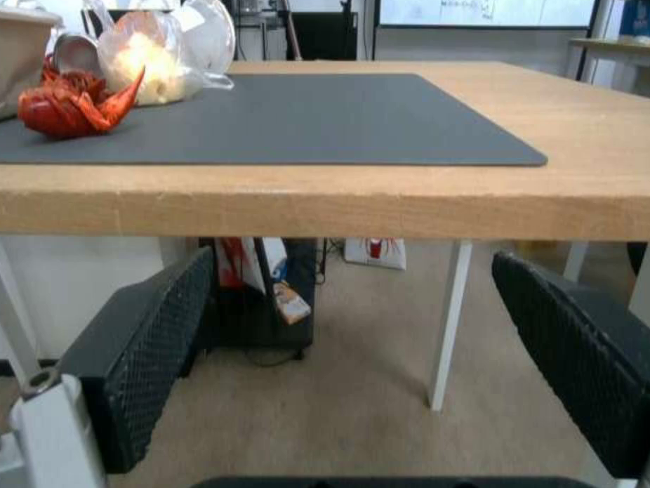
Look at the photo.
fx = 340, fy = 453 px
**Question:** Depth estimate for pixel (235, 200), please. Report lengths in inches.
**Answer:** I'd estimate 6.7 in.

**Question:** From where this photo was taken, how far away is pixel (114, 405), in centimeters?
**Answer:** About 6.2 cm.

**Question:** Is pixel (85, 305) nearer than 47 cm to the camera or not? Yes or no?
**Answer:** No.

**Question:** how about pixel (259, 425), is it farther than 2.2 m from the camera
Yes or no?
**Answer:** No.

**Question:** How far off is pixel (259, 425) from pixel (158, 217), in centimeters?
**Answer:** Approximately 87.8 cm.

